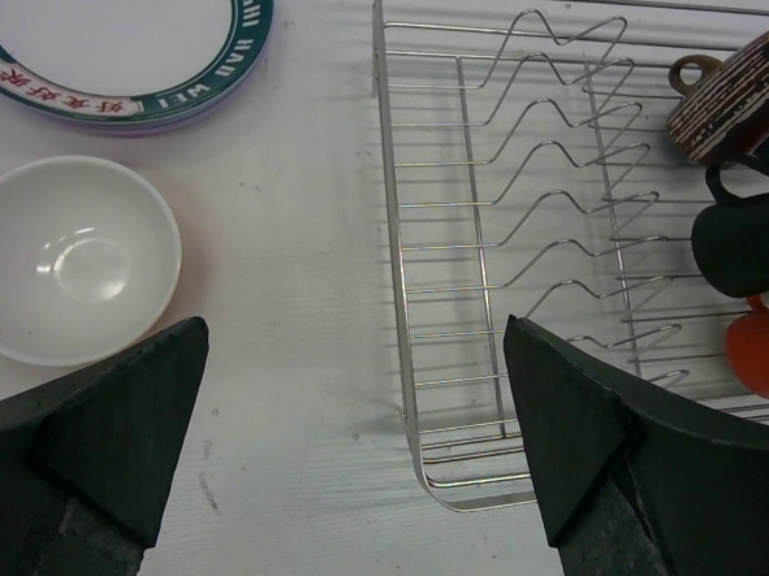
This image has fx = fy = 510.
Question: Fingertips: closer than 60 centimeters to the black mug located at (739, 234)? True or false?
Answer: true

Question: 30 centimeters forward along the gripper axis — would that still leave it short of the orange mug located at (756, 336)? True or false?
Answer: false

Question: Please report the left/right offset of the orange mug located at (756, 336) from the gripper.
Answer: right 27.8 centimeters

